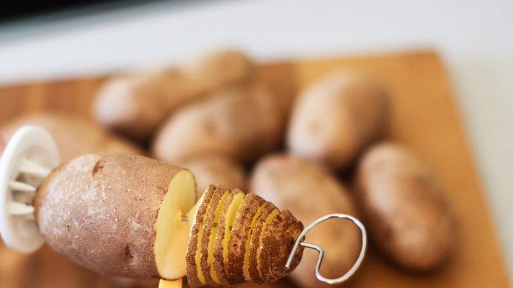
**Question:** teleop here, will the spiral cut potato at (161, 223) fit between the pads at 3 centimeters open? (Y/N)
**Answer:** N

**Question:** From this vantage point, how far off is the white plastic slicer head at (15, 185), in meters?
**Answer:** Looks like 0.45 meters.

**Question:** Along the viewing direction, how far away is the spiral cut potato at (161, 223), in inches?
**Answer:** I'd estimate 16 inches.

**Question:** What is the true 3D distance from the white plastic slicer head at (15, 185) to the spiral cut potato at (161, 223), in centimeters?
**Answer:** It's about 9 centimeters.

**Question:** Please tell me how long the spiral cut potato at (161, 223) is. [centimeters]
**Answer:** around 13 centimeters

